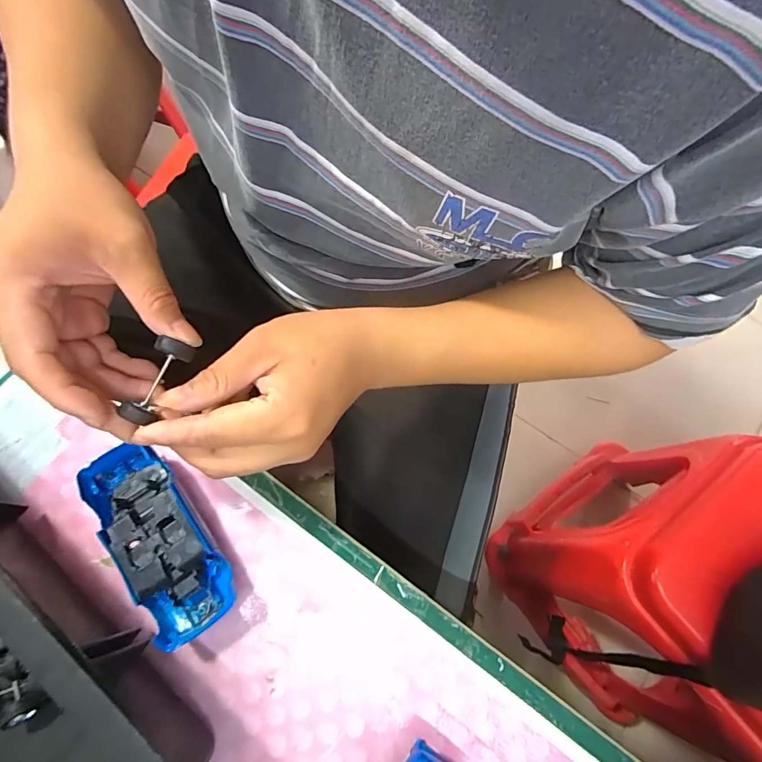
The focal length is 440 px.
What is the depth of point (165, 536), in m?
0.277
